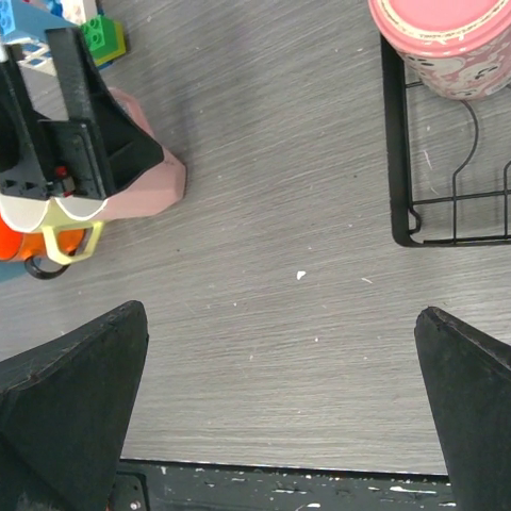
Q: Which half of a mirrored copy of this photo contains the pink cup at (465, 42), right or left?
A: left
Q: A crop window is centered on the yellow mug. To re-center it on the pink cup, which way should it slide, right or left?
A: right
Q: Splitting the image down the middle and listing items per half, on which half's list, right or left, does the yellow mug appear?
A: left
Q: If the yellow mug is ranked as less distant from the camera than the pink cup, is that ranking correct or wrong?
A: wrong
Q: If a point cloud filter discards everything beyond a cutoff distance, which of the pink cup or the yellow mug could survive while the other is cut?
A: the pink cup
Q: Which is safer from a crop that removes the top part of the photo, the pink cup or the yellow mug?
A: the yellow mug
